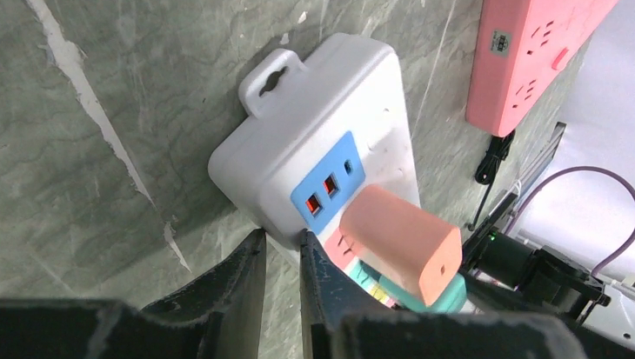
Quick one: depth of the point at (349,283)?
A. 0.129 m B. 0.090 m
B
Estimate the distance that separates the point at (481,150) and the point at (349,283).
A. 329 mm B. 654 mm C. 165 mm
A
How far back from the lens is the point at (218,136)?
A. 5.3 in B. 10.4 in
A
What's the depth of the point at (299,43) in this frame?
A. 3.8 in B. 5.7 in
B
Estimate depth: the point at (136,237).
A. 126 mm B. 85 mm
A
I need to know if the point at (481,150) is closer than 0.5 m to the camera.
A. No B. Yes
B
